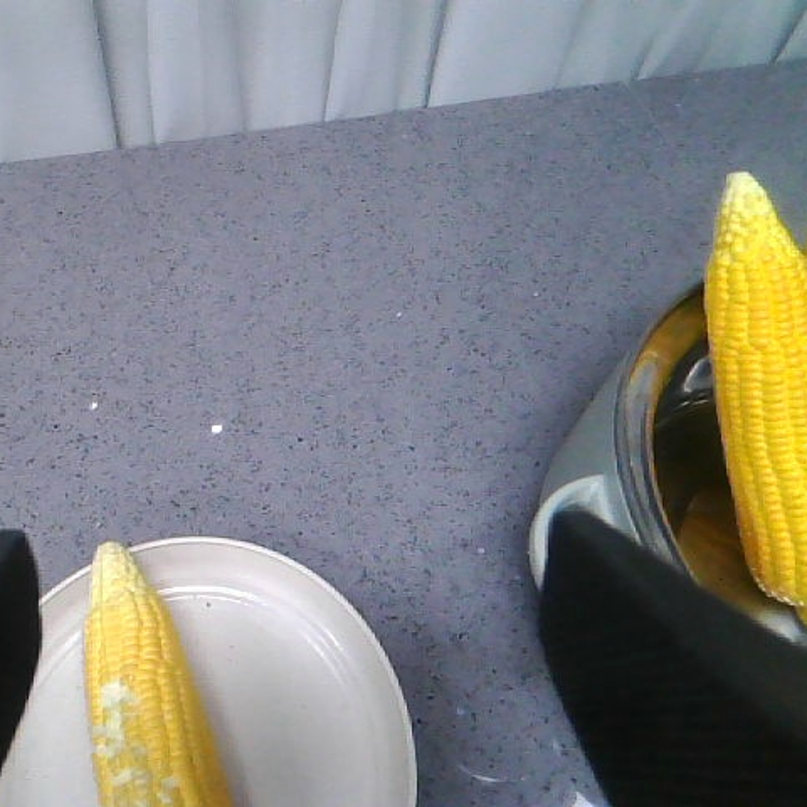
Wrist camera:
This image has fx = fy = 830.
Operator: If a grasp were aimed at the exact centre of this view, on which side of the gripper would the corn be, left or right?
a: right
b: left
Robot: b: left
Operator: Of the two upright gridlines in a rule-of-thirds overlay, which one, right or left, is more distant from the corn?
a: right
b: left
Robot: a: right
